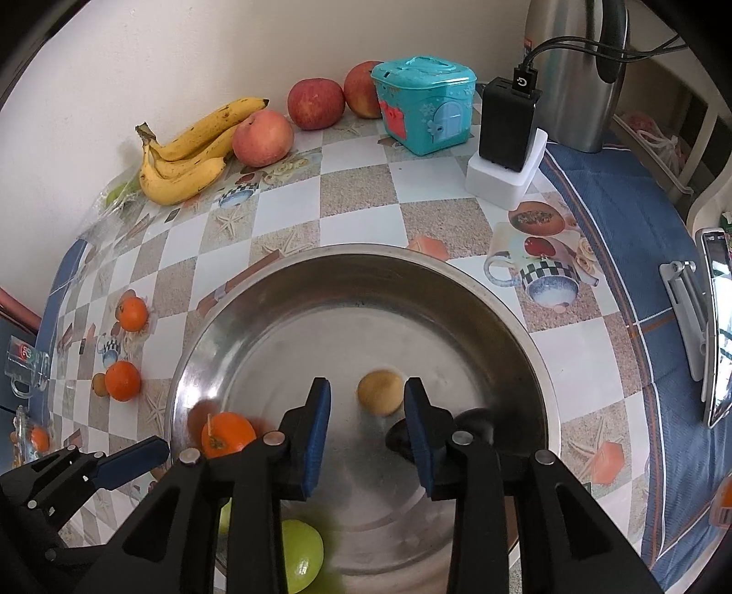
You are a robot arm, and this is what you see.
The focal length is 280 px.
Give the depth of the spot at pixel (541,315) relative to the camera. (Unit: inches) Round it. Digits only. 6
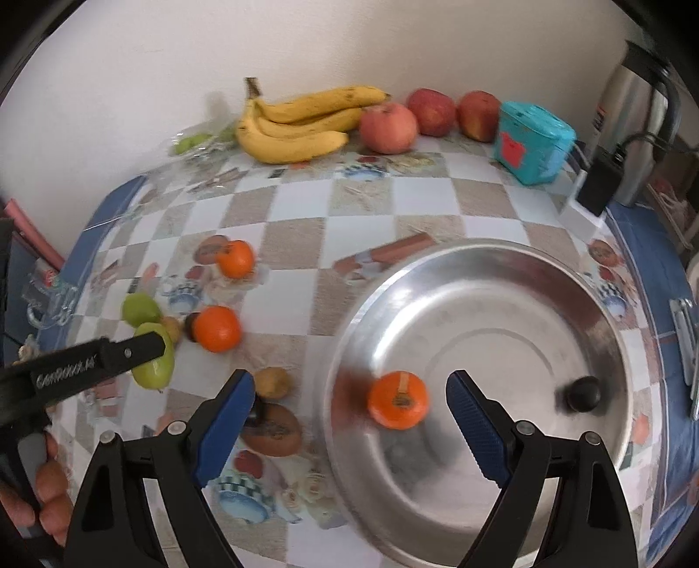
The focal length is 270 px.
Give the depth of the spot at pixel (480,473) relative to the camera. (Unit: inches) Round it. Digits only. 5
